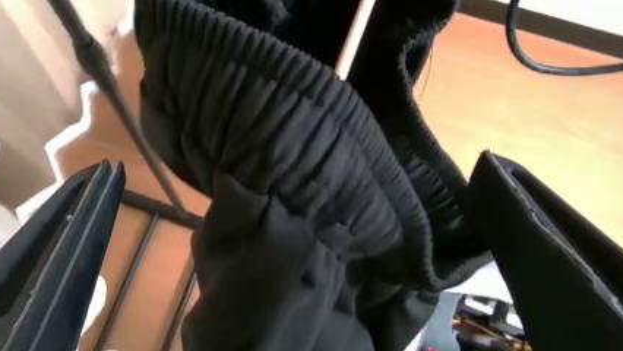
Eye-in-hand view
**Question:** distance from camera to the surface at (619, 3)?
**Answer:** roughly 146.0 centimeters

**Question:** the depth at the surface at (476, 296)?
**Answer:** roughly 106.8 centimeters

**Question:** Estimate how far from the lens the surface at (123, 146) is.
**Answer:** roughly 135.3 centimeters

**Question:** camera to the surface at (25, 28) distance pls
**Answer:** roughly 94.1 centimeters

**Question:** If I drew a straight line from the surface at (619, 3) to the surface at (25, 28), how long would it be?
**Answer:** roughly 156.3 centimeters

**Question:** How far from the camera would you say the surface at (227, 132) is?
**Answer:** roughly 15.8 centimeters

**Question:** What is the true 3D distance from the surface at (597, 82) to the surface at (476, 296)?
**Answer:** roughly 91.2 centimeters

